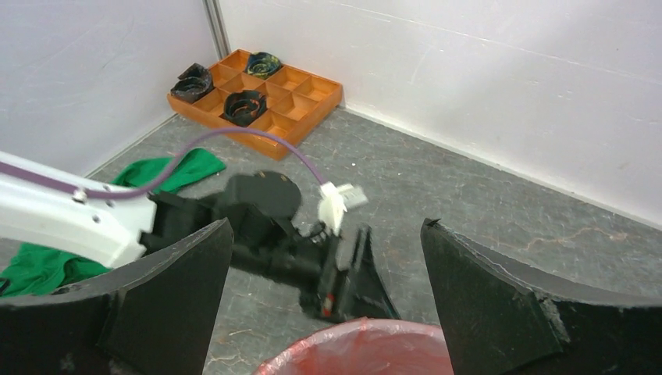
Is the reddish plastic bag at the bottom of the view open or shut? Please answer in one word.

Open

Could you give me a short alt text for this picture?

A robot arm works above a grey floor near a divided tray, a green cloth and a reddish plastic bag.

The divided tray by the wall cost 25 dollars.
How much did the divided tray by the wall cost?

The divided tray cost 25 dollars.

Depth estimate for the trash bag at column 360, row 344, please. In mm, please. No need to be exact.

Approx. 250 mm

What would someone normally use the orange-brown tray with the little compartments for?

It is normally used for keeping small items sorted and separate.

